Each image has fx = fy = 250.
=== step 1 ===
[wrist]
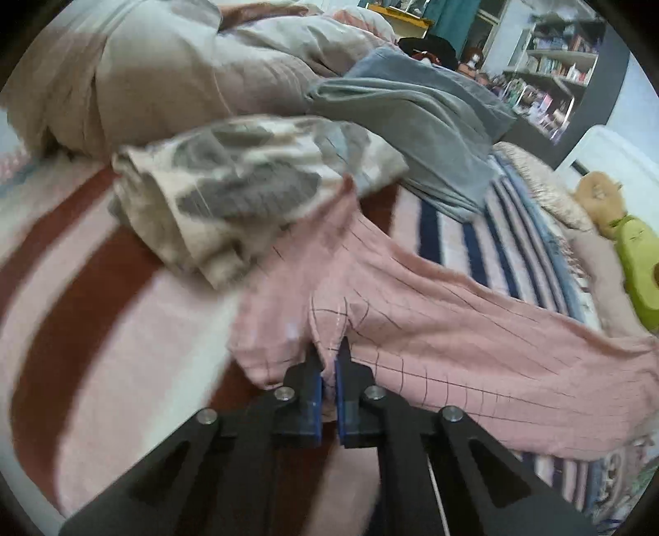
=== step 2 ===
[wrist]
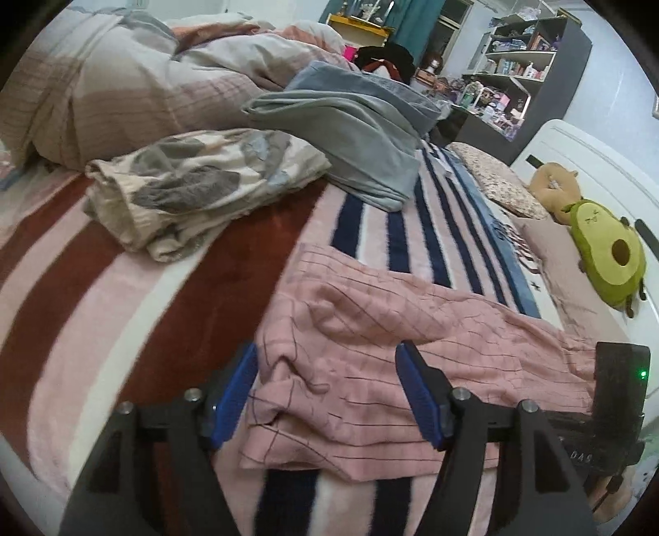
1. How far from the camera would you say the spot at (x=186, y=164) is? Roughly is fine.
roughly 20 cm
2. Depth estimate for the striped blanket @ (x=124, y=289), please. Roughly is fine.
roughly 16 cm
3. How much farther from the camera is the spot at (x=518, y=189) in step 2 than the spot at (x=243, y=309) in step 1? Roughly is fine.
59 cm
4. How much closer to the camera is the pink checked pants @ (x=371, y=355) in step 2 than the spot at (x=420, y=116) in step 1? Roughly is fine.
8 cm
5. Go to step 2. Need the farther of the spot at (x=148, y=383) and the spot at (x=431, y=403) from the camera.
the spot at (x=148, y=383)
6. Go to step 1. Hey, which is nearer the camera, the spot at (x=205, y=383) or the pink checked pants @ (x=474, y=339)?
the spot at (x=205, y=383)
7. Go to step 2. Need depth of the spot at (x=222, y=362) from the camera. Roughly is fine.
roughly 16 cm
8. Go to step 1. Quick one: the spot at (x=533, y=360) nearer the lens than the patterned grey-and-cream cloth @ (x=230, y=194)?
nope
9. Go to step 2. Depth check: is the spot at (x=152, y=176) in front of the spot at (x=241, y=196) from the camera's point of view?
yep
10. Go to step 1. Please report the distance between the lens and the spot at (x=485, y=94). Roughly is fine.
roughly 26 cm
